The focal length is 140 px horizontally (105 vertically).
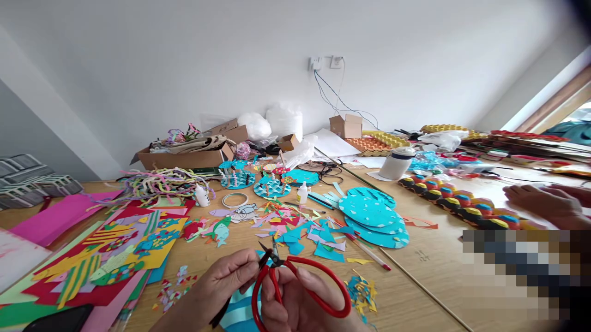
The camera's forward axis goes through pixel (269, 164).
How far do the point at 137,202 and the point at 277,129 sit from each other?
88.5 centimetres

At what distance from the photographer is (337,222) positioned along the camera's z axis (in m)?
0.413

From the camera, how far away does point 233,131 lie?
0.872 metres

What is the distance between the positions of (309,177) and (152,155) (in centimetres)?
64.9

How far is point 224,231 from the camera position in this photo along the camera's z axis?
0.393 m

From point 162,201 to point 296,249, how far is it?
47.3cm

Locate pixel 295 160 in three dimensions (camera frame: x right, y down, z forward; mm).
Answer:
(127, -29, 712)

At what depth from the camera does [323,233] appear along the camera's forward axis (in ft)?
1.252

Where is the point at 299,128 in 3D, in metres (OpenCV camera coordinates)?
(0.210, -0.346, 1.016)

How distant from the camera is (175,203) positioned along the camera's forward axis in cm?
50.2

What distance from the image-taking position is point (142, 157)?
0.570m

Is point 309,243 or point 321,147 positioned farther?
point 321,147

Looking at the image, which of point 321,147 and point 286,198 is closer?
point 286,198

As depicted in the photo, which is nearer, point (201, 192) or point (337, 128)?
point (201, 192)

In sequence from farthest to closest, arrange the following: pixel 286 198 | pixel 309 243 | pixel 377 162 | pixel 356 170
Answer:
1. pixel 377 162
2. pixel 356 170
3. pixel 286 198
4. pixel 309 243

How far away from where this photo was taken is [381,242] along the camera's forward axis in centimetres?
35.2

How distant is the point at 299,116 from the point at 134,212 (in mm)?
1036

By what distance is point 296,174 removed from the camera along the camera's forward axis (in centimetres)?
64.6

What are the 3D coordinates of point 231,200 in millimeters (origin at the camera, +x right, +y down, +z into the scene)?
(-135, 168, 517)

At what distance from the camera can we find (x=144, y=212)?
0.452m

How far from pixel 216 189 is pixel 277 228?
31.9 centimetres

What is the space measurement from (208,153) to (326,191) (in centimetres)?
51.5

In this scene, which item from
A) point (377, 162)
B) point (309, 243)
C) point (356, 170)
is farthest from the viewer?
point (377, 162)
